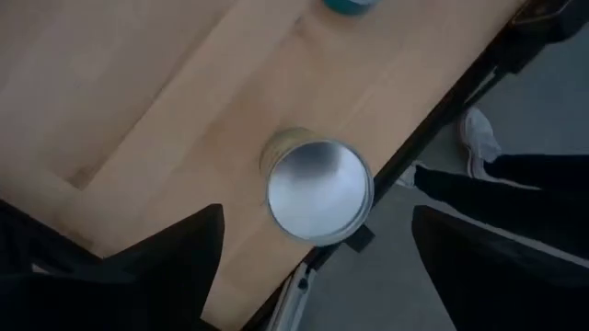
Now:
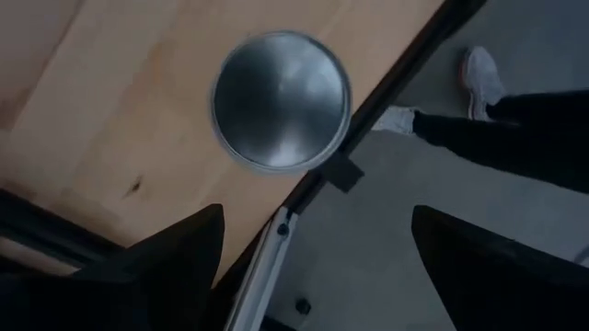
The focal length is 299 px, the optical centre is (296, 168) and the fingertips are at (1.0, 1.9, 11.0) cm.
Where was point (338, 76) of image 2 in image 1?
[363, 174]
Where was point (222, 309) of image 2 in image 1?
out of view
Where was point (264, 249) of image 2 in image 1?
[287, 300]
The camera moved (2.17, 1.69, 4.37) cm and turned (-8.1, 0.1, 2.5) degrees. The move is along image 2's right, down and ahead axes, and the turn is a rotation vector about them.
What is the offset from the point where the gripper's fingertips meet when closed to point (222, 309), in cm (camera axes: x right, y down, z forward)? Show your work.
Same point in image 1: out of view, so can't triangulate
Depth ≈ 25.7 cm
Right of the camera = (x - centre x) · depth / focal length = (222 - 296) · 25.7 / 299 = -6.4 cm
Down from the camera = (y - centre y) · depth / focal length = (309 - 168) · 25.7 / 299 = 12.1 cm
From the fingertips = (right, down, depth) - fingertips = (-6.4, 12.1, 25.7) - (1.0, 1.9, 11.0) = (-7.4, 10.2, 14.7) cm
Would the fingertips close on that exact spot? no
